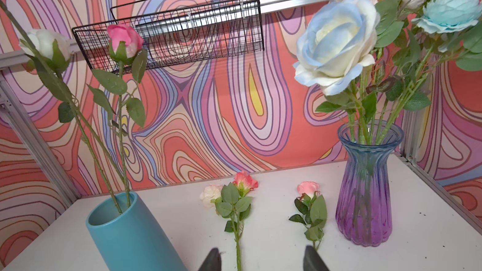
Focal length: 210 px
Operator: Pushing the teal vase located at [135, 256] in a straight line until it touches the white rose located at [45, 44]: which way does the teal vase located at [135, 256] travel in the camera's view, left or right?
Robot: left
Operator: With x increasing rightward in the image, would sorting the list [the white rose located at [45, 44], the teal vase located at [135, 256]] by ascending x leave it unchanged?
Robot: yes
